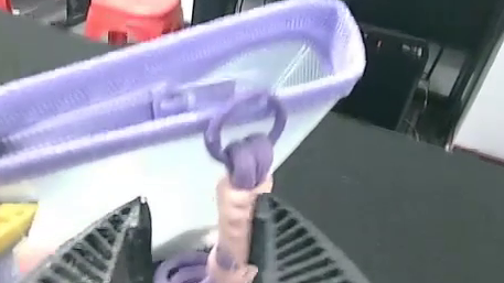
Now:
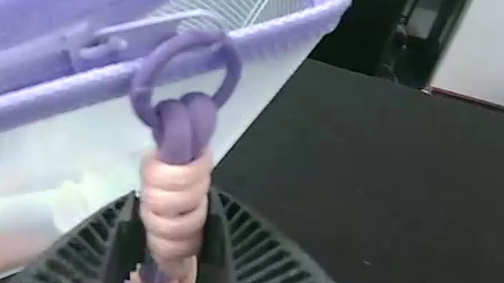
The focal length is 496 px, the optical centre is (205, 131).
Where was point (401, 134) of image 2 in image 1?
[419, 186]
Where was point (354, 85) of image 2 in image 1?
[374, 137]
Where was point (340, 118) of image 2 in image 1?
[360, 168]
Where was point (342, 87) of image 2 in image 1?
[363, 139]
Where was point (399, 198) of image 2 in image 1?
[416, 246]
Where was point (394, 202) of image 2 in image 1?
[410, 249]
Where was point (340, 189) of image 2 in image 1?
[359, 235]
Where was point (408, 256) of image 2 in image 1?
out of view
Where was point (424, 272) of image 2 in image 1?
out of view
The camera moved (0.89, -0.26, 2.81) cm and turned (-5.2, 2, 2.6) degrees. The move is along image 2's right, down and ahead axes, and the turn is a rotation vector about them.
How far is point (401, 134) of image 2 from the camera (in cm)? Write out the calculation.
Same point in image 1: (419, 186)
Lens distortion: small
Without the rotation = (419, 186) rotated by (5.2, -2, -2.6) degrees = (399, 131)
Shift in y = 131 - 134 = -3 px, too small to triangulate
Estimated depth: about 35.0 cm
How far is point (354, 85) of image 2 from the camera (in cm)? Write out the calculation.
Same point in image 1: (374, 137)
Lens distortion: small
Without the rotation = (374, 137) rotated by (5.2, -2, -2.6) degrees = (355, 85)
Shift in x = 355 - 354 = 1 px, too small to triangulate
Estimated depth: about 39.0 cm
